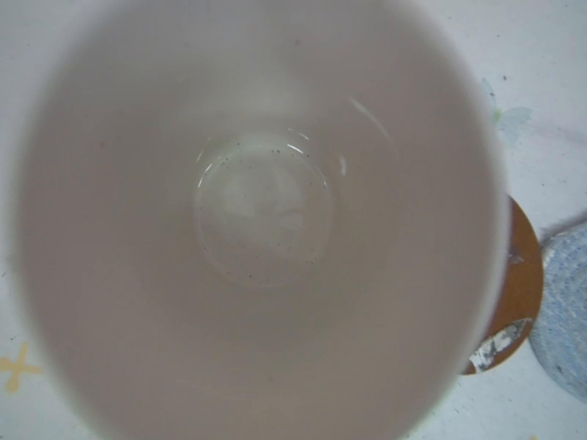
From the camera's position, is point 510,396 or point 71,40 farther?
point 510,396

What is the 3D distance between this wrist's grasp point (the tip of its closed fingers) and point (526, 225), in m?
0.168

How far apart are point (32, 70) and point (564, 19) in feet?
1.179

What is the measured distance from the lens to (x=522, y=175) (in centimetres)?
17.6

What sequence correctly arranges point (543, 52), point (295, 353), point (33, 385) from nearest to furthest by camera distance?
point (295, 353)
point (33, 385)
point (543, 52)

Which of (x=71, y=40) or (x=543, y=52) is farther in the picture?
(x=543, y=52)

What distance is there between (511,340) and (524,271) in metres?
0.038

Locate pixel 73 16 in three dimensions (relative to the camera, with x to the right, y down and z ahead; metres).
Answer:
(-0.138, -0.119, 0.139)

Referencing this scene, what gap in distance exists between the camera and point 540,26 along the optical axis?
18.8 cm

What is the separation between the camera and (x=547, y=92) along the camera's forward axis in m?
0.184

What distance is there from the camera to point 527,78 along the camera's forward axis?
18.3 centimetres

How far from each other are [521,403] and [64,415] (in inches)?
10.28

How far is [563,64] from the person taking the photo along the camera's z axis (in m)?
0.188

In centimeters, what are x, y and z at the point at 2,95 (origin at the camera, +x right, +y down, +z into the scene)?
(-17.3, -6.9, 13.0)

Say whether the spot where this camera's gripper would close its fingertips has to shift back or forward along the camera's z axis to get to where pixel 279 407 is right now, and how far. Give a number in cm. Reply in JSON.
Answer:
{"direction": "back", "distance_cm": 2.5}

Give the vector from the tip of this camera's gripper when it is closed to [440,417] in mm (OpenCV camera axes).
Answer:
(94, 59, 60)

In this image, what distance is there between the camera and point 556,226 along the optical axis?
0.176 m

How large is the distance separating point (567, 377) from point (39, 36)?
36.9 cm

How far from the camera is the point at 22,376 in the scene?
0.404 feet

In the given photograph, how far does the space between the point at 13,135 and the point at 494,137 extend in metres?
0.296

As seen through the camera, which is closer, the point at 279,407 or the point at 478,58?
the point at 279,407

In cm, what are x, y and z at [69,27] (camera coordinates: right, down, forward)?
(-14.0, -11.2, 13.8)

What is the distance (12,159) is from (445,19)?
0.950 ft

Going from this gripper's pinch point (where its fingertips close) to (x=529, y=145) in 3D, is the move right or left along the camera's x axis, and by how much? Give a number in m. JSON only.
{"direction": "right", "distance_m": 0.166}

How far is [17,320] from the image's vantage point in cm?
12.4

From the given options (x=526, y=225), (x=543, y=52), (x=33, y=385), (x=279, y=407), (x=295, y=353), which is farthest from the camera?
(x=543, y=52)

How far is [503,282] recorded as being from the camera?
0.155 m
